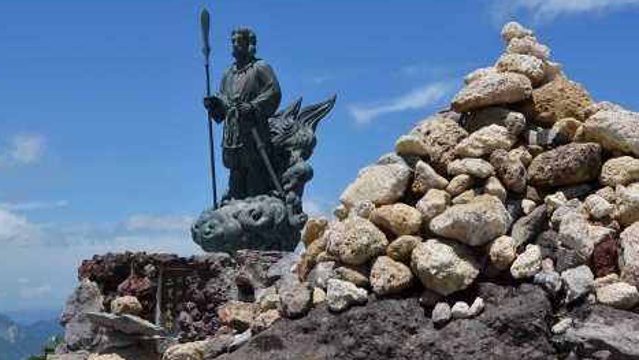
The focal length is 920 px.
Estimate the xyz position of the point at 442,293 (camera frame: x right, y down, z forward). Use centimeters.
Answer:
(55, 51, 408)

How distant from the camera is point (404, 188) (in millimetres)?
4619

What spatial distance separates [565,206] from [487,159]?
0.47 m

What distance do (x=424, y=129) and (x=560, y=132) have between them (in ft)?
2.29

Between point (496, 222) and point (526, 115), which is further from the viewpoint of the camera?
point (526, 115)

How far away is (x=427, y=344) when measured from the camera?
3.94 m

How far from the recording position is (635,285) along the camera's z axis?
394cm

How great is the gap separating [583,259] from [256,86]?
968 centimetres

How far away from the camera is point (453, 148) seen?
4711 mm

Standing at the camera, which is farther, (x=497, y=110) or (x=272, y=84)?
(x=272, y=84)

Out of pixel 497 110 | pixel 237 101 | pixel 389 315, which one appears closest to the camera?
pixel 389 315

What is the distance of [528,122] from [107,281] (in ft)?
18.0

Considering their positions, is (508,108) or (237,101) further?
(237,101)

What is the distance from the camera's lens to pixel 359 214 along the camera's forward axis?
15.0ft

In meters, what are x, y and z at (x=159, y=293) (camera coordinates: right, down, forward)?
(-1.54, 1.09, 8.93)

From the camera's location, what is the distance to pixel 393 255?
14.0 ft

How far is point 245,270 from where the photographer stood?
831 cm

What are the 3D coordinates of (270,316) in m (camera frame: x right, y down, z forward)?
(-0.24, 0.68, 4.57)

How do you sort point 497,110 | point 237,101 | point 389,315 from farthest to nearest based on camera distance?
1. point 237,101
2. point 497,110
3. point 389,315

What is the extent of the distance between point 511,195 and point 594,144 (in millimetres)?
494

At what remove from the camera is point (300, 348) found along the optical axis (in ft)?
13.7

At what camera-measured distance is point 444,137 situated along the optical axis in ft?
15.6

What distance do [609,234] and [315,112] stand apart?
10433mm
